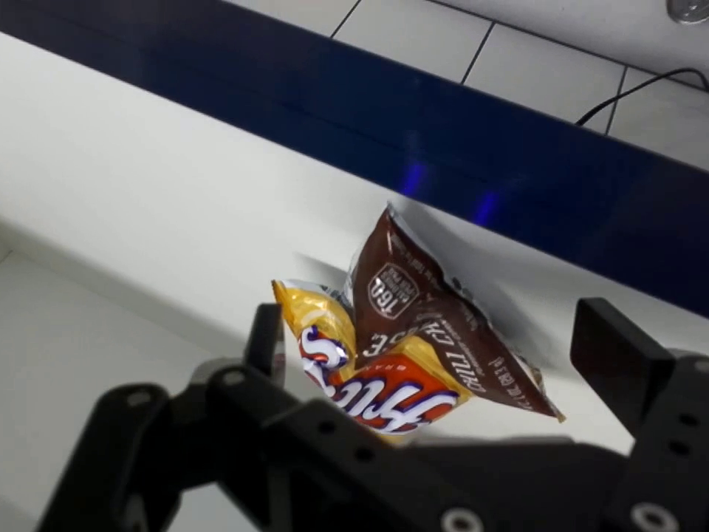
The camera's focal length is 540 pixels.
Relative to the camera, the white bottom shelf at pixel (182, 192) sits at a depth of 0.29 m.
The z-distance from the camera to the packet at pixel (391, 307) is 0.22 m.
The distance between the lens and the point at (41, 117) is 0.29 m.
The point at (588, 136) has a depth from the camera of 0.24 m.
